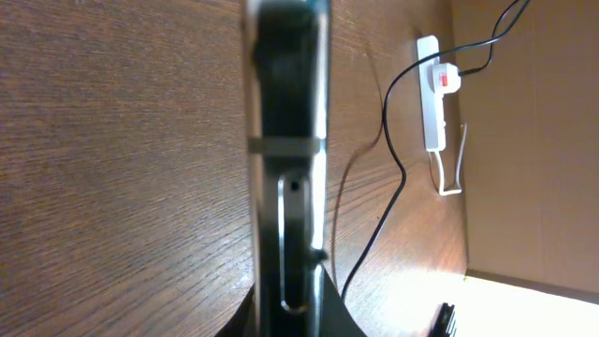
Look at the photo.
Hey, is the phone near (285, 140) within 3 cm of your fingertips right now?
No

